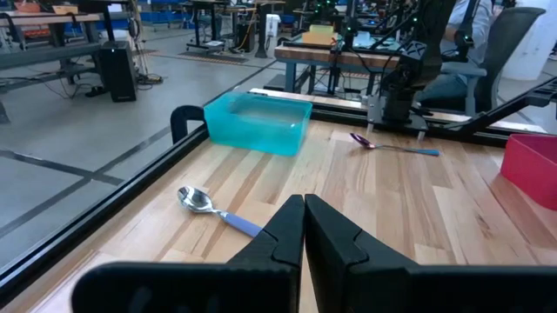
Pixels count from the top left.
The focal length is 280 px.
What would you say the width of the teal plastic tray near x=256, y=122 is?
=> 18.6 cm
